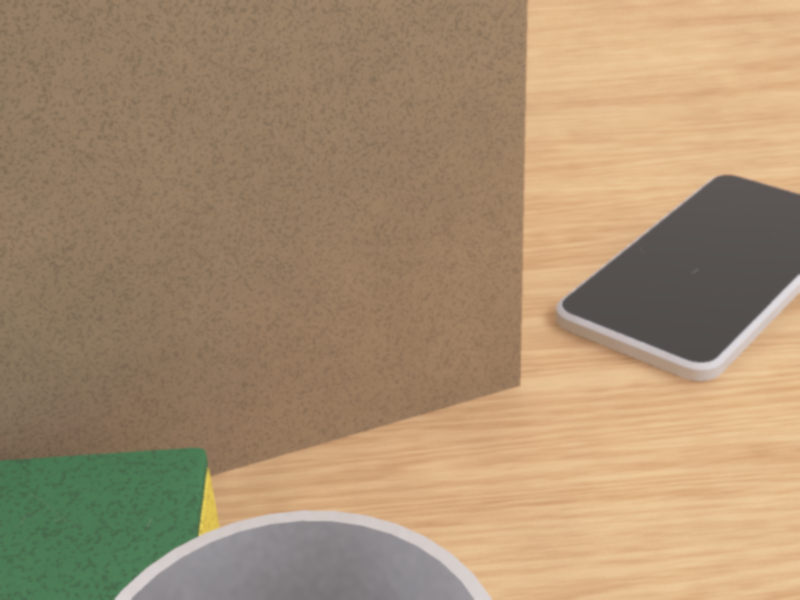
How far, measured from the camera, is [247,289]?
353 millimetres

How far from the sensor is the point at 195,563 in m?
0.238

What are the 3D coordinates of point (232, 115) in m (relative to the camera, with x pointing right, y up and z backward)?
(-0.047, 0.052, -0.322)

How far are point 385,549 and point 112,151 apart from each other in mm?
140

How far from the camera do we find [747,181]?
523 millimetres

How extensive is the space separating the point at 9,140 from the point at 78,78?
0.025 meters

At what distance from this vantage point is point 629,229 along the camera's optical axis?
508 millimetres

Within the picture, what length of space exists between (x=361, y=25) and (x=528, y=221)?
21.0 centimetres

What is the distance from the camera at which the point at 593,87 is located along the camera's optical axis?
25.09 inches

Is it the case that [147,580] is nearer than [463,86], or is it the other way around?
[147,580]

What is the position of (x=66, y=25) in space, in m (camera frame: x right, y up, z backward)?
(-0.085, 0.070, -0.292)

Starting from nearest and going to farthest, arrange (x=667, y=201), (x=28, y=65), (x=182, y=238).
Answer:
(x=28, y=65) → (x=182, y=238) → (x=667, y=201)

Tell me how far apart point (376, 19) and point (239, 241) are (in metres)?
0.077

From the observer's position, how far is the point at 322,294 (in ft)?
1.197

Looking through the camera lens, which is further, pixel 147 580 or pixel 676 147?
pixel 676 147

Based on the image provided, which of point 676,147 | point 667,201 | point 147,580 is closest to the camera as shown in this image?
point 147,580

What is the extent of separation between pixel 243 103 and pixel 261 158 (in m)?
0.018

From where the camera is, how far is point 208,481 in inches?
13.23

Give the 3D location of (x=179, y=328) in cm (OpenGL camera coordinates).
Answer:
(-6.7, -0.9, -35.1)

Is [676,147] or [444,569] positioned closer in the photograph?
[444,569]

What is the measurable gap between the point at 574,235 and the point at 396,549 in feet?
0.947

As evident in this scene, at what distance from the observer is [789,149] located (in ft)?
1.854

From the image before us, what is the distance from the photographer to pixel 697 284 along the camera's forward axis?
45.4 cm
